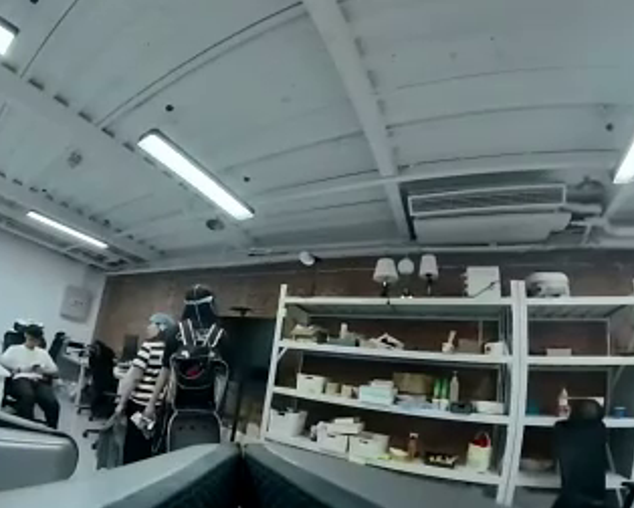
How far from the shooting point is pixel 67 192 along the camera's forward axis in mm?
2963

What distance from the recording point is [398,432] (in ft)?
8.118

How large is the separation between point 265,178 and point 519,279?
8.338ft

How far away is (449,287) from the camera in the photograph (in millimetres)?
2944

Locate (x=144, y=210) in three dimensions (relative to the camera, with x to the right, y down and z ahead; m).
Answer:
(-2.151, -0.606, 3.425)

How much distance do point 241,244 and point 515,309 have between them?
3153mm

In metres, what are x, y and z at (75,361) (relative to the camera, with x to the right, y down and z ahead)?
(-4.107, 1.830, 3.919)

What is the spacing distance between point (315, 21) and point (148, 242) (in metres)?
4.183

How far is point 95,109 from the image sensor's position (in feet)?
6.197

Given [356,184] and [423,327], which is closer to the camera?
[356,184]

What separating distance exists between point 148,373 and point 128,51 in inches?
86.22

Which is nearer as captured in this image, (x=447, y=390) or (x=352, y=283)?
(x=447, y=390)

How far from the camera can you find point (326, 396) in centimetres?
238.5

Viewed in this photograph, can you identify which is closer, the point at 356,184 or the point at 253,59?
the point at 253,59

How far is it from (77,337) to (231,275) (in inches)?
135.95

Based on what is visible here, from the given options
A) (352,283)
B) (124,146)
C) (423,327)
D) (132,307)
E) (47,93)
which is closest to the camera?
(47,93)

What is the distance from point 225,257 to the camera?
13.409 feet

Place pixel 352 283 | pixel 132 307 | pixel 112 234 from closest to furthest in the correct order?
pixel 352 283
pixel 112 234
pixel 132 307

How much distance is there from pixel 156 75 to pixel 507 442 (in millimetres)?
3378

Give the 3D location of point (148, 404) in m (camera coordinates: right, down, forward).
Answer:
(-1.069, 0.983, 1.606)

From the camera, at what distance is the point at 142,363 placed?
1.808 meters

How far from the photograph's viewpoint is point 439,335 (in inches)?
108.38

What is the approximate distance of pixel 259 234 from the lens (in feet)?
12.926
